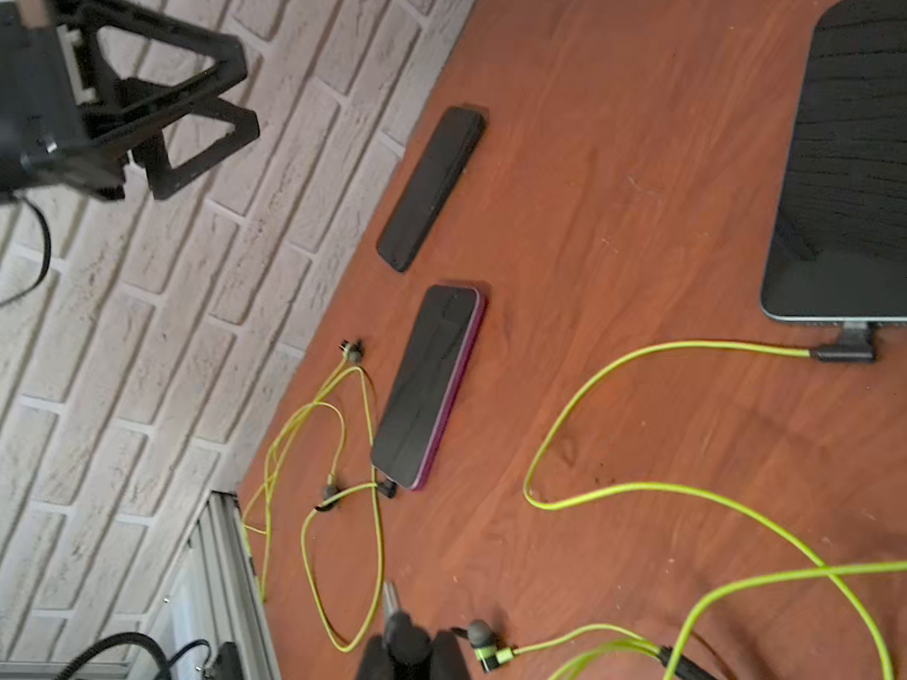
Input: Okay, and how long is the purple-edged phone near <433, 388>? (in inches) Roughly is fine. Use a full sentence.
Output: Measured along its longest side, the purple-edged phone near <433, 388> is about 6 inches.
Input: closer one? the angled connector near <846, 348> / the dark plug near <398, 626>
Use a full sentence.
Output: From the camera's viewpoint, the closer of the angled connector near <846, 348> and the dark plug near <398, 626> is the dark plug.
